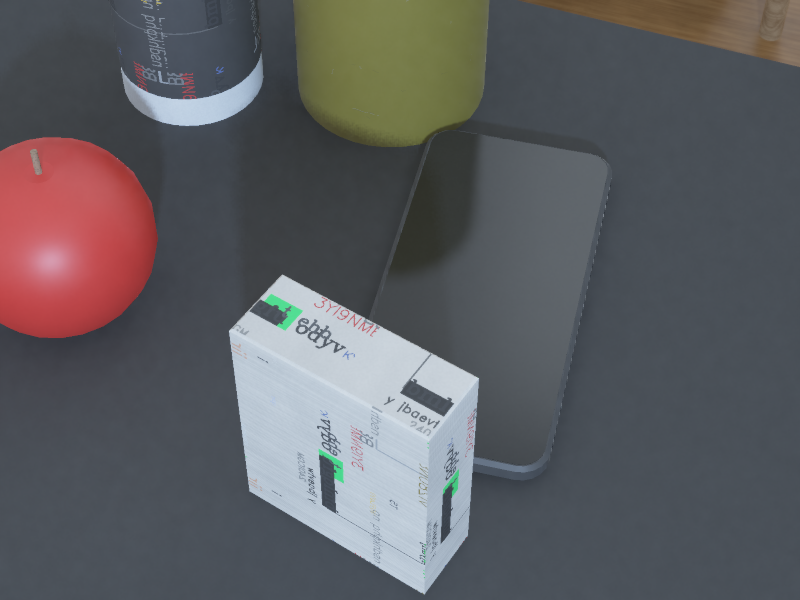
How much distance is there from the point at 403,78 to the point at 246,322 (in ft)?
0.590

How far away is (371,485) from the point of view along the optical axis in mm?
490

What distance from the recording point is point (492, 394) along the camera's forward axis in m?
0.562

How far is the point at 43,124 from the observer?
66.0cm

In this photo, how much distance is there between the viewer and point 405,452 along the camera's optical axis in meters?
0.463

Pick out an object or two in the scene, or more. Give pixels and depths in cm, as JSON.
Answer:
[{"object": "phone", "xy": [498, 280], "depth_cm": 59.6}]

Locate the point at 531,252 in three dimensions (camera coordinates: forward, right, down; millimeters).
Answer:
(605, 50, -18)

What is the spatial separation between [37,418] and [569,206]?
0.218 metres

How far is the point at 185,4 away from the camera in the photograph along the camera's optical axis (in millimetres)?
610

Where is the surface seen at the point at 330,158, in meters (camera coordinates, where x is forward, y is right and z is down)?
(0.648, -0.028, -0.058)

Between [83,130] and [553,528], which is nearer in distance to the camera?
[553,528]

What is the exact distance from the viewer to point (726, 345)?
1.926 ft

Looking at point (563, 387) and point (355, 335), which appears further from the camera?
point (563, 387)

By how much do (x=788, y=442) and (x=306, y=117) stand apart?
24.1 centimetres

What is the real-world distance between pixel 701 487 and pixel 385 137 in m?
0.199

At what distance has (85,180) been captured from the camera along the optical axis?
549mm

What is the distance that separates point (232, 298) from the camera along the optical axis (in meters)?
0.601
